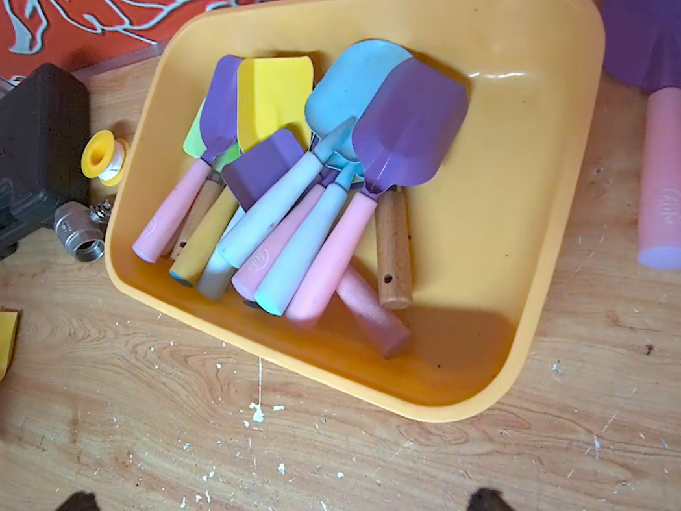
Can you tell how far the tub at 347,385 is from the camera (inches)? 10 in
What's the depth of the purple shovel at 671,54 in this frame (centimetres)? 30 cm
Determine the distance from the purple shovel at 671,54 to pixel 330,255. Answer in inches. 9 in
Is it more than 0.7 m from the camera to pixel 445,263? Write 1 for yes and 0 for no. 0
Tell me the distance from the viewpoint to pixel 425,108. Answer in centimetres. 32 cm
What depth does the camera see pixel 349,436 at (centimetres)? 33 cm
